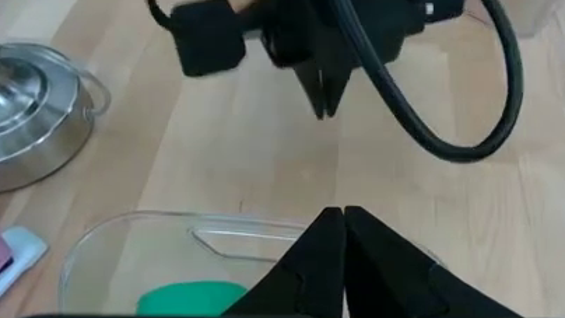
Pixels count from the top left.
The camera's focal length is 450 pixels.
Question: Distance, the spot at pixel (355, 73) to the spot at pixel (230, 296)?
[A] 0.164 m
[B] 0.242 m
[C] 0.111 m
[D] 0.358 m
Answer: [B]

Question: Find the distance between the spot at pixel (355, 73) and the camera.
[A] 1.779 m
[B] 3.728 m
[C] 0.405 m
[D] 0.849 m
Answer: [C]

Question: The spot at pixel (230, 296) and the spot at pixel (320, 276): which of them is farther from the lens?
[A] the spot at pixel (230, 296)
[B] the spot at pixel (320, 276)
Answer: [A]

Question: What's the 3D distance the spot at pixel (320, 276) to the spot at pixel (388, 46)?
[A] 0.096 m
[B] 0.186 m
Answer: [B]

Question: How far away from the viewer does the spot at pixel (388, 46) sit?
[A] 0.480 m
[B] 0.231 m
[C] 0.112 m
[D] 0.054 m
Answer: [B]

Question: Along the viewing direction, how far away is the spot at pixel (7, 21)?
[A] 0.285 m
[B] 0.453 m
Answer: [B]

